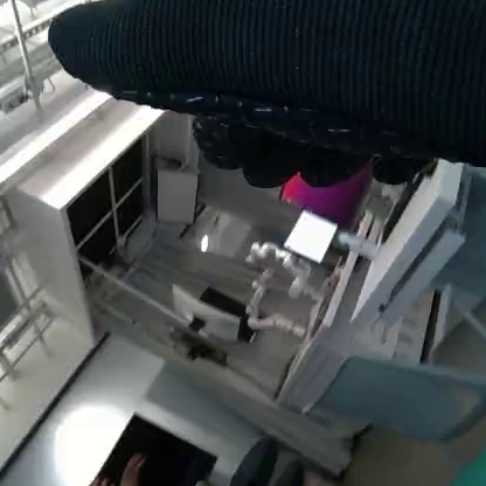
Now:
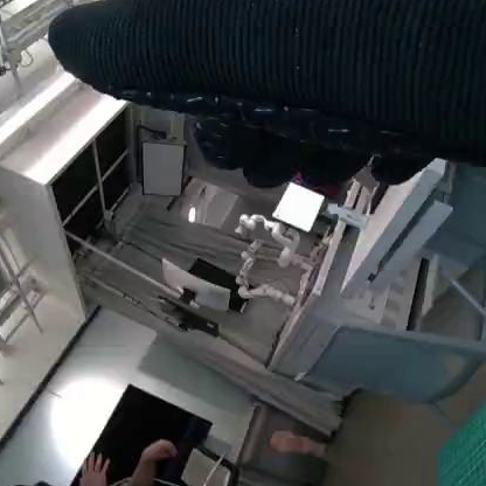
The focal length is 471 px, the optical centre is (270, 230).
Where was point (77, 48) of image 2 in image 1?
on the gripper
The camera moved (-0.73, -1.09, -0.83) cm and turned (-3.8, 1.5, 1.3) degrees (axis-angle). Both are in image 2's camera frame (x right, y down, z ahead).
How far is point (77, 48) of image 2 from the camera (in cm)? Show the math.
In image 1: it moves with the camera, so can't triangulate
Depth by eye: about 8.6 cm
